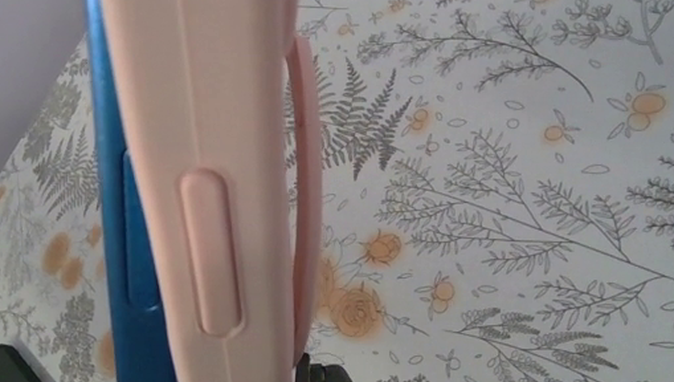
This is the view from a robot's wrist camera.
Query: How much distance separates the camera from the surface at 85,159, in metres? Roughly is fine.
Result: around 0.54 m
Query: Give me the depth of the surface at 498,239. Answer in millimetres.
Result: around 296 mm
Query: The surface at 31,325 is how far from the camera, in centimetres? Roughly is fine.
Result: around 48 cm
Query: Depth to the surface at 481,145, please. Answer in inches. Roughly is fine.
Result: around 13 in
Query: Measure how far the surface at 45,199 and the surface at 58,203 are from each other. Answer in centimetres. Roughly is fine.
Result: around 3 cm
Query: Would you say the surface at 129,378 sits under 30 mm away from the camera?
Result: no
